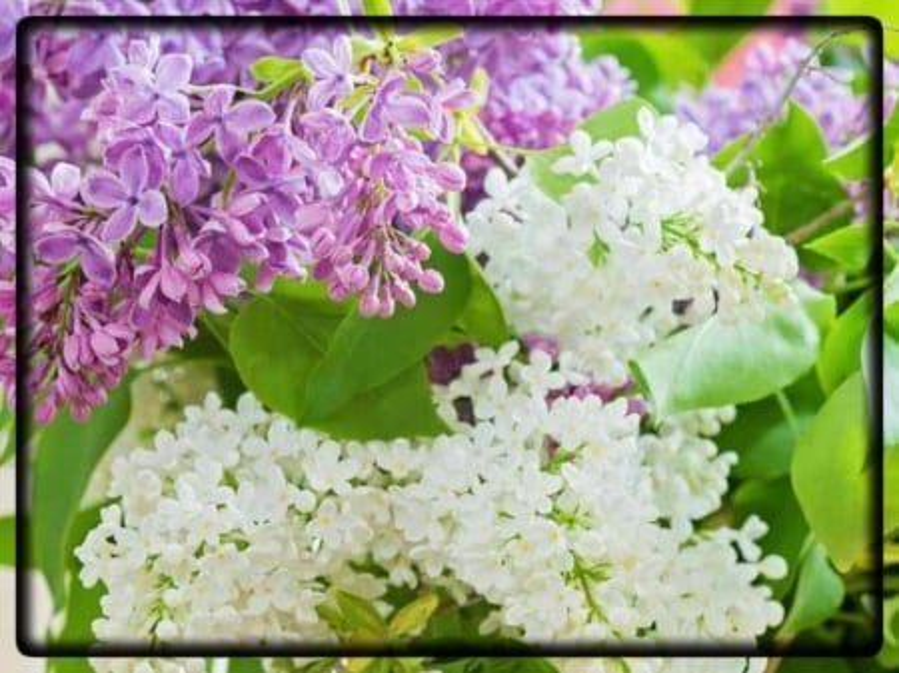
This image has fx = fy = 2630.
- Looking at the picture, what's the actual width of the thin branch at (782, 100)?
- Around 0.4cm, I'd say.
